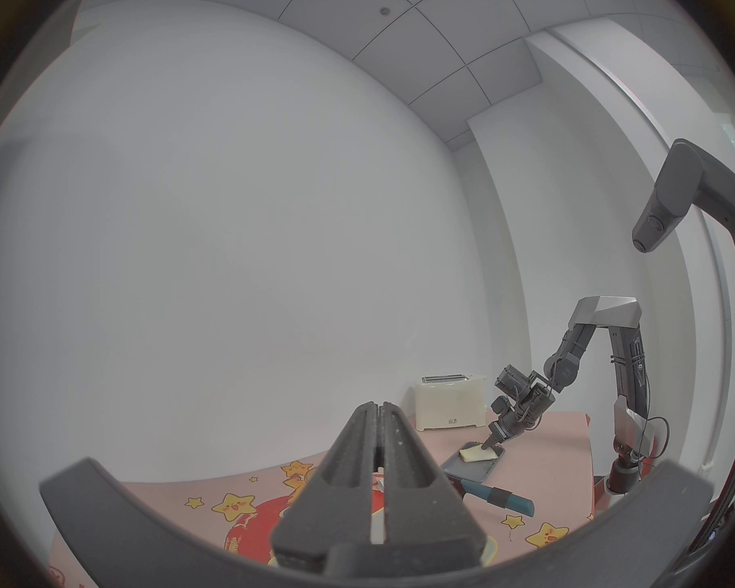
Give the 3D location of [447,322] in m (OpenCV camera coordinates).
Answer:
(0.404, 0.143, 1.026)

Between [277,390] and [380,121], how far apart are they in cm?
142.4

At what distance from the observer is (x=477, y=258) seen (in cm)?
155.1

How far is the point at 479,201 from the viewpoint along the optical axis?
1662 millimetres

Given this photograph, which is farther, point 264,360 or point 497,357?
point 497,357

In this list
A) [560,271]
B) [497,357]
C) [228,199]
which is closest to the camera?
[228,199]

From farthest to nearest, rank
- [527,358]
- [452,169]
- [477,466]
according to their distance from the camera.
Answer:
[452,169] → [527,358] → [477,466]

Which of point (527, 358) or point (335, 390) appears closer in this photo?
point (335, 390)

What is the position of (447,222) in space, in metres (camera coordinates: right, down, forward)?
(0.523, -0.469, 1.293)

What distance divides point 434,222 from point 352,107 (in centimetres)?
78.8

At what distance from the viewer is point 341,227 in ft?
2.26

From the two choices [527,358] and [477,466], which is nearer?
[477,466]

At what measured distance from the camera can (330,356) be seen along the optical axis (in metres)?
0.57

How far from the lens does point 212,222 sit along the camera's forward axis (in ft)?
1.39

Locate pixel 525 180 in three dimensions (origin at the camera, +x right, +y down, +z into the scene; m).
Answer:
(1.208, -0.891, 1.257)

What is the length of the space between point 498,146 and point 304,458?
2.35 metres

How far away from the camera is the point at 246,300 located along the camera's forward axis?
17.84 inches

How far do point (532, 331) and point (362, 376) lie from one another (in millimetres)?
1232

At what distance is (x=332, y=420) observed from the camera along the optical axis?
0.53 m

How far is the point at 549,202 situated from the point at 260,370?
1.89 m

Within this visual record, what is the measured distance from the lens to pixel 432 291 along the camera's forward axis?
990 mm

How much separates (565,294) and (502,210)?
854 mm

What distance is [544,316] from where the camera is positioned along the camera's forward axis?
1.11m
